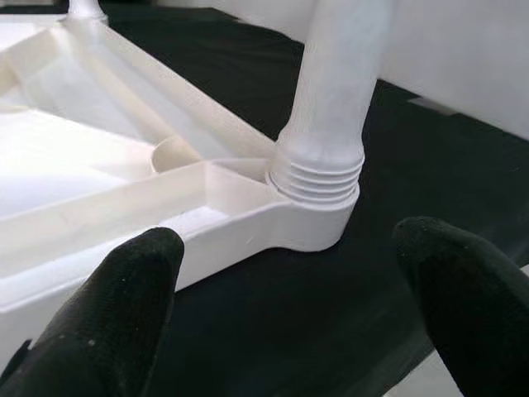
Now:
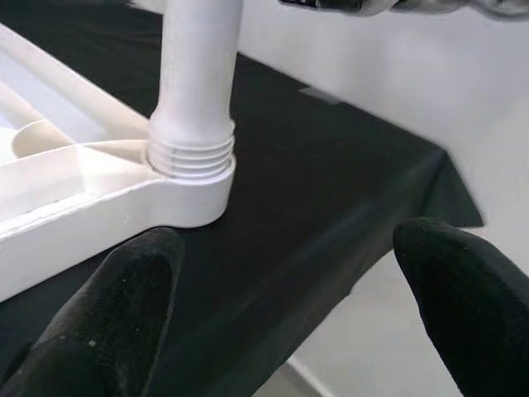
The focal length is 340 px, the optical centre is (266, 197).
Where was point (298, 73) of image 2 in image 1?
[408, 83]
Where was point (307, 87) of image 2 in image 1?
[417, 97]
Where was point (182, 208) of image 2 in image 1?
[303, 232]
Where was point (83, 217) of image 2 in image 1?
[216, 237]
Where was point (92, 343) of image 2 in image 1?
on the gripper
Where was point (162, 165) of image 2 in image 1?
[288, 187]
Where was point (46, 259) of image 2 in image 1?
hidden
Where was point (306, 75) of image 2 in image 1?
[416, 86]
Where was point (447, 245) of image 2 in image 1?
on the gripper
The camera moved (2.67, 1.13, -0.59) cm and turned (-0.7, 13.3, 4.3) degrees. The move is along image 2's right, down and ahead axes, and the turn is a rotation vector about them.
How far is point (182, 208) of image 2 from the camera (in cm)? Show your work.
Same point in image 1: (303, 232)
Lens distortion: small
With the camera's turn undone = (303, 232) rotated by (0.7, -13.3, -4.3) degrees = (226, 228)
Disparity in x = 226 - 182 = 44 px
Pixels from centre = 226 - 266 = -40 px
Depth = (focal length · move right - pixels from centre · move ahead) / disparity = (340 · 2.67 - (-40) · (-0.59)) / 44 = (907.8 - 23.6) / 44 = 884.2 / 44 = 20.1 cm
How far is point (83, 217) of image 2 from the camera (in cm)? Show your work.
Same point in image 1: (216, 237)
Lens distortion: small
With the camera's turn undone = (216, 237) rotated by (0.7, -13.3, -4.3) degrees = (134, 242)
Disparity in x = 134 - 83 = 51 px
Pixels from centre = 134 - 266 = -132 px
Depth = (focal length · move right - pixels from centre · move ahead) / disparity = (340 · 2.67 - (-132) · (-0.59)) / 51 = (907.8 - 77.88) / 51 = 829.92 / 51 = 16.3 cm
